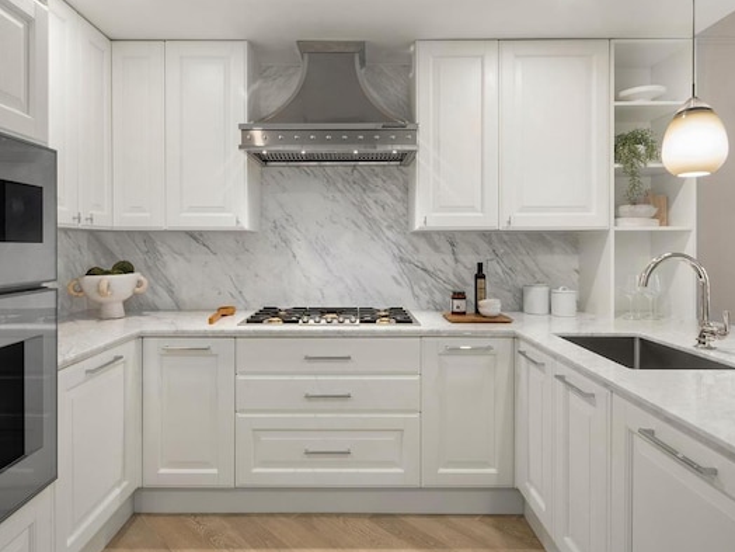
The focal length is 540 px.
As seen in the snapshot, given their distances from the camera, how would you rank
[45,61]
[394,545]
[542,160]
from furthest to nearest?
[542,160] > [394,545] > [45,61]

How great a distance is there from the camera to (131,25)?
8.53 feet

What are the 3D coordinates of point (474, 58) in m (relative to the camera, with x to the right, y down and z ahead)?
(0.54, -1.11, 2.83)

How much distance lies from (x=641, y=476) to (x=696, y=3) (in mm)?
2155

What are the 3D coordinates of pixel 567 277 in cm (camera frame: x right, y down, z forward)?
(116, 1, 325)

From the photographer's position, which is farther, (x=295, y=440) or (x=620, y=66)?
(x=620, y=66)

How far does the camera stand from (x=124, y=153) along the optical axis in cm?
275

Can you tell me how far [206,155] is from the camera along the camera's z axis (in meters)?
2.77

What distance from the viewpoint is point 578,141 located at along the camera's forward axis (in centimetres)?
284

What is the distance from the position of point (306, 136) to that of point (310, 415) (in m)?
1.32

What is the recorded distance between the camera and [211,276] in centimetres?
315

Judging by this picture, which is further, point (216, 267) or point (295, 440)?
point (216, 267)

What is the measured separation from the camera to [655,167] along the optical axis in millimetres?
2915

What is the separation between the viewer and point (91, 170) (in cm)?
255

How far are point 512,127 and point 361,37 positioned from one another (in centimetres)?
90

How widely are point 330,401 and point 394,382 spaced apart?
311mm

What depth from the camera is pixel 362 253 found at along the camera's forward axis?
126 inches

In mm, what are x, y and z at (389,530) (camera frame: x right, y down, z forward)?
(95, 1137, 2432)

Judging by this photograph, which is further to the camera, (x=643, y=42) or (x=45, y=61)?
(x=643, y=42)

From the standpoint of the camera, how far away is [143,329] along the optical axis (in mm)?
2430

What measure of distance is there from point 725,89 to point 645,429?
87.0 inches

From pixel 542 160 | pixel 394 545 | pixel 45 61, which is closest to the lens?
pixel 45 61

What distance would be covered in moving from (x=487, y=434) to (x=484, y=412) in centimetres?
10
